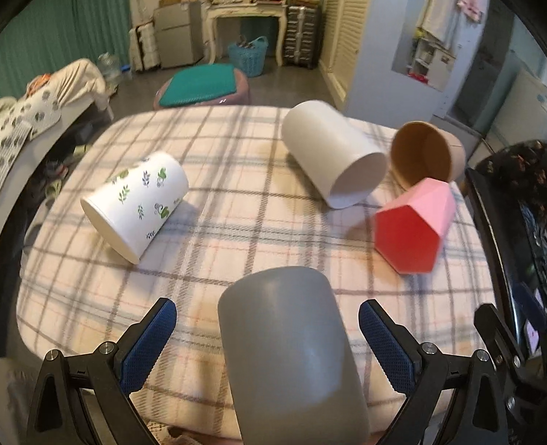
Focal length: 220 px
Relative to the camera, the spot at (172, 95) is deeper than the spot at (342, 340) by 34.8 cm.
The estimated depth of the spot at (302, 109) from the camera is 20.2 cm.
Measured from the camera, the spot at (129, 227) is 13.2 cm away.
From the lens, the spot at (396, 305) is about 16.0 cm away.
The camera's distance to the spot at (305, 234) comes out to 19.5 cm.
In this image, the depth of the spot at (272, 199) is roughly 21.4 cm.
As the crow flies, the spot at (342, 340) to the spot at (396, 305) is 9.7 cm.
